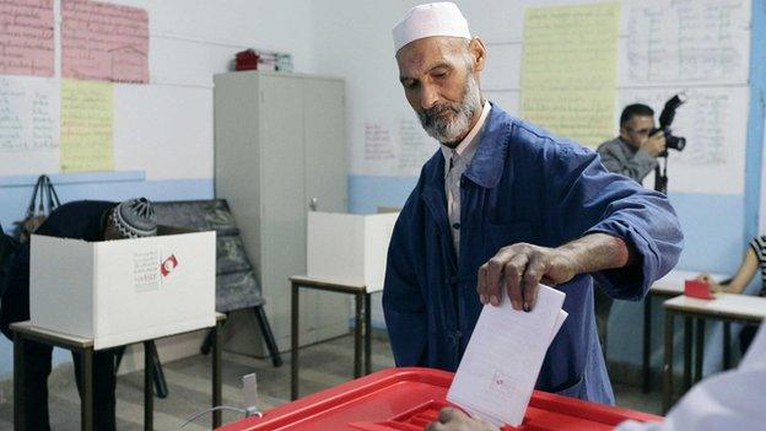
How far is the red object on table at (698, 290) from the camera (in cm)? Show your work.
Endpoints: (683, 287), (714, 292)
True size ≈ 14.4 cm
Apparent size = √((714 − 683)² + (292 − 287)²) = 31 px
Focal length ≈ 790 px
Depth = focal length × true size / apparent size = 790 × 14.4 / 31 = 367.0 cm
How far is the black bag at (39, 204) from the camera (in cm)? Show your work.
Endpoints: (50, 178), (19, 242)
True size ≈ 36.9 cm
Apparent size = √((50 − 19)² + (242 − 178)²) = 71 px
Depth = focal length × true size / apparent size = 790 × 36.9 / 71 = 410.6 cm
